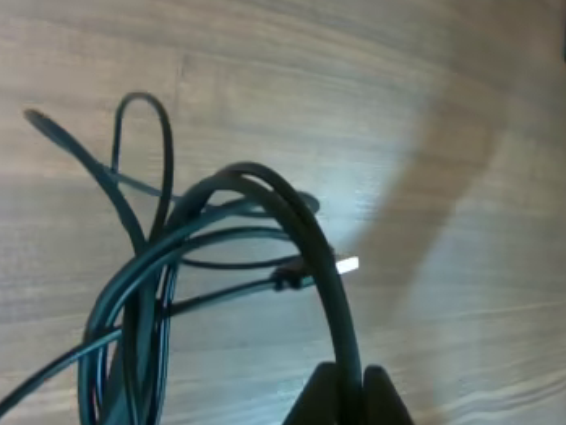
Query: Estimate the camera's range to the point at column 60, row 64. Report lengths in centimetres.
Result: 35.1 cm.
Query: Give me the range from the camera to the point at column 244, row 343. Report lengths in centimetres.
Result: 43.9 cm.
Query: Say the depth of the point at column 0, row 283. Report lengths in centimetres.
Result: 34.4 cm.
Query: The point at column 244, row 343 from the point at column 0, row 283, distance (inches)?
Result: 7.1 in.
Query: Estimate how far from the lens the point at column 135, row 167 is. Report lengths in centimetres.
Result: 38.1 cm.
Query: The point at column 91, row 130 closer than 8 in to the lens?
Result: No.
